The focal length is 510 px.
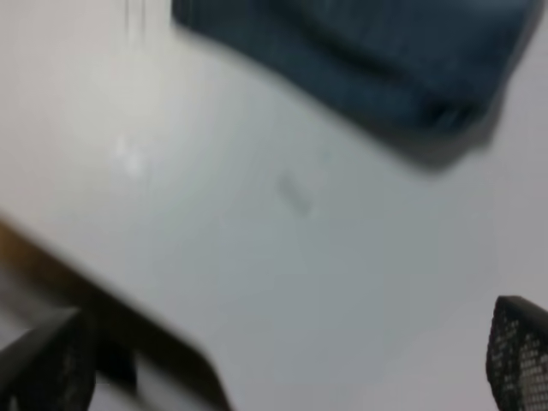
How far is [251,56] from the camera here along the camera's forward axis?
388 mm

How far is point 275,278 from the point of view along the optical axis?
1.165ft

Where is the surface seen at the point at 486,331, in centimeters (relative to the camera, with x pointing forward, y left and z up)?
(34.1, -14.0, -8.0)

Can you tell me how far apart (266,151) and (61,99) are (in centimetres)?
16.0

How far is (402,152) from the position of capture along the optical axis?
14.54 inches

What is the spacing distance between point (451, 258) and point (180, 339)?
0.192 m

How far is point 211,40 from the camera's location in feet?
1.290

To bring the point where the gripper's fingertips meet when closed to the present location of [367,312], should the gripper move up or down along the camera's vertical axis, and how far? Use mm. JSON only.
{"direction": "down", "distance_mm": 39}

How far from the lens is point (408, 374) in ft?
1.110

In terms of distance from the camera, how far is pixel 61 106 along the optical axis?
0.389 m

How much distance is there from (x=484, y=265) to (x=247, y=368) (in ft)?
0.570

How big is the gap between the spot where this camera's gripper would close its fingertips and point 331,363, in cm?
23.6

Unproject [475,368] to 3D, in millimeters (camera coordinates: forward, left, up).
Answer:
(337, -131, -103)

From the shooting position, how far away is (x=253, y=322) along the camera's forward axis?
0.350 m

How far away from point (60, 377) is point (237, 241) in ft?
0.870

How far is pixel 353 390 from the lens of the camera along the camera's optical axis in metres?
0.338

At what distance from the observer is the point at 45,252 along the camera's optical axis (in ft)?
1.201

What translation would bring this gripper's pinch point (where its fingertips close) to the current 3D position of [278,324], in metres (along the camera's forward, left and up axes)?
(0.229, 0.000, -0.047)

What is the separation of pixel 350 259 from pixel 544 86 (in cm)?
18.8

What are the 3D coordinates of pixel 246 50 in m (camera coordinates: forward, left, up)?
(0.387, 0.020, 0.119)

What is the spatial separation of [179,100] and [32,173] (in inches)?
4.67

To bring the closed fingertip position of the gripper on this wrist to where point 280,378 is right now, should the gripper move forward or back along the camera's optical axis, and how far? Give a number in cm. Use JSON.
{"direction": "forward", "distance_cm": 22.2}
